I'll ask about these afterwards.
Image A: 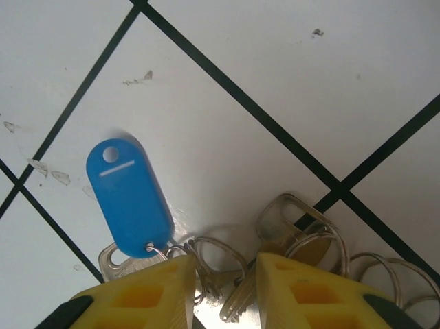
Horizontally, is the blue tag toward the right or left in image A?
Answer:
left
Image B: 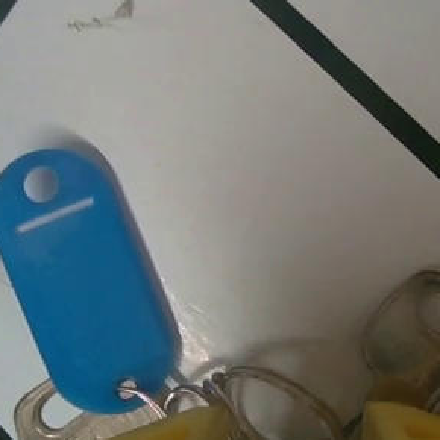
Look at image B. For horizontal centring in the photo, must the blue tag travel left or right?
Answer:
right
